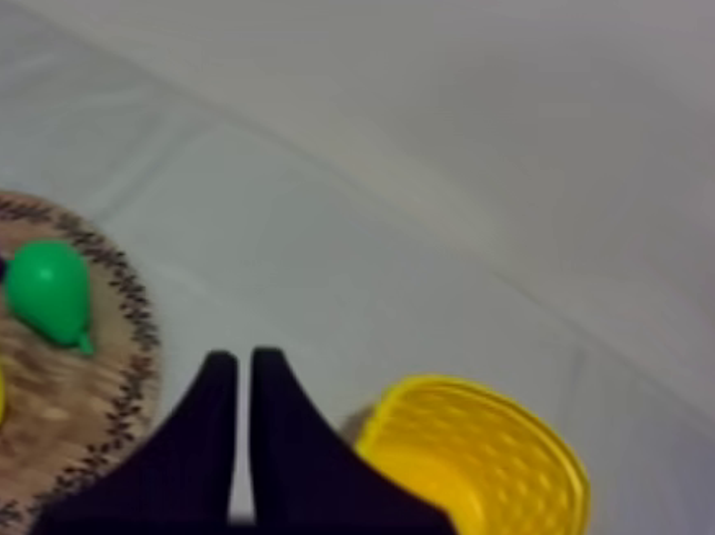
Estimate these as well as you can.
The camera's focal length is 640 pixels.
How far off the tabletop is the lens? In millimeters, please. 455
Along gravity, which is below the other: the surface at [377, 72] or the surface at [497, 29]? surface at [377, 72]
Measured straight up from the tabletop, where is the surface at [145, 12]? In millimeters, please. 59
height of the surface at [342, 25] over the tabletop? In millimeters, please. 141
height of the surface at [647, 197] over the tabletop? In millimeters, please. 160
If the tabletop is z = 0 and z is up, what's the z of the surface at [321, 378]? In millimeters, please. 0
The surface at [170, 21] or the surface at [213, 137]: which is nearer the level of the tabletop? surface at [213, 137]
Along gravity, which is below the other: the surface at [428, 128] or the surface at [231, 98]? surface at [231, 98]
